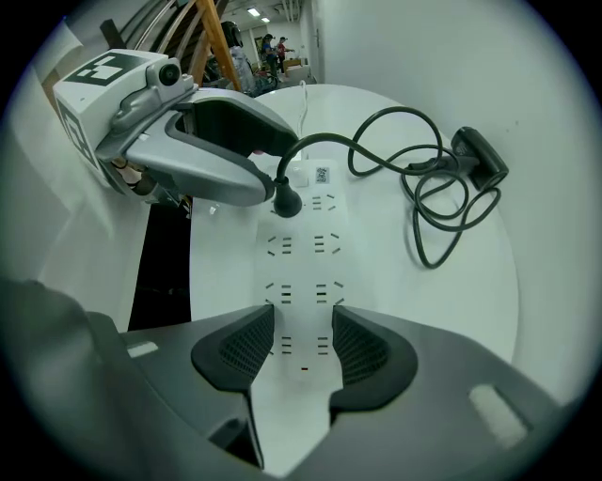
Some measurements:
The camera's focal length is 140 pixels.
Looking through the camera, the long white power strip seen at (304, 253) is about 122 millimeters away.
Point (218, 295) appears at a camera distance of 144 millimeters.
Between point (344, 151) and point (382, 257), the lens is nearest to point (382, 257).
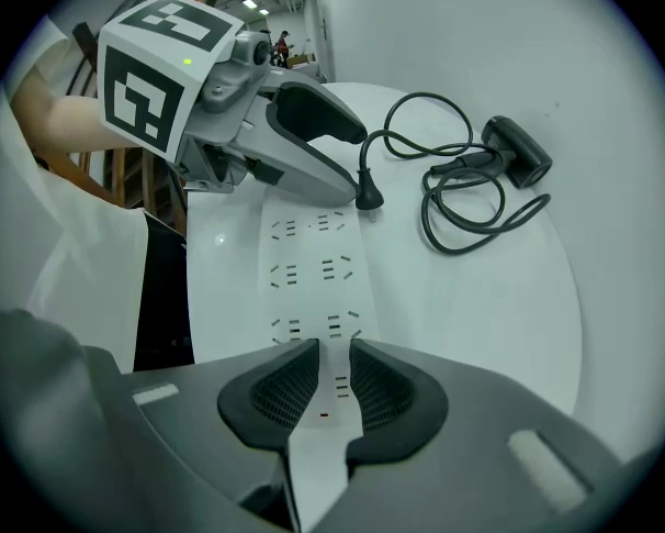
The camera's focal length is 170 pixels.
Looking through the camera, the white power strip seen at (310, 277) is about 124 millimeters away.
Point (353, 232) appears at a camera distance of 132 millimeters.
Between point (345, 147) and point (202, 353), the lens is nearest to point (202, 353).
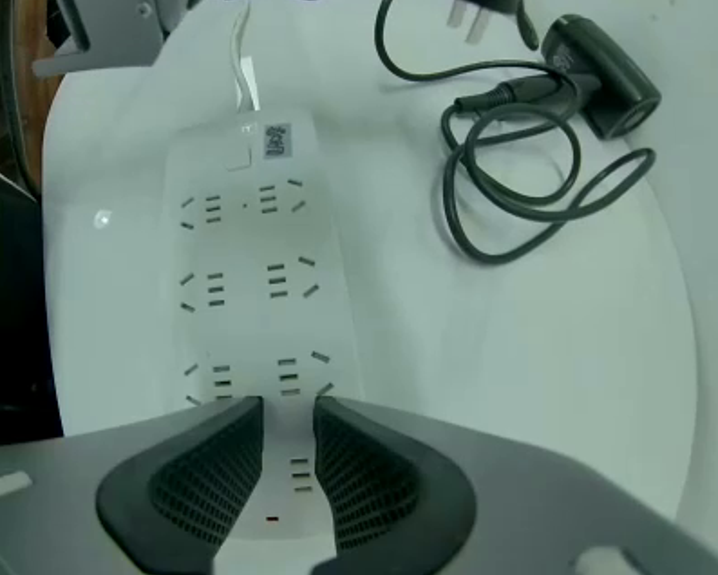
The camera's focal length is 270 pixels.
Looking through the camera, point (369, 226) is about 157 millimeters away.
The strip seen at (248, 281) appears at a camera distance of 113 millimeters.
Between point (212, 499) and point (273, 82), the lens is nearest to point (212, 499).
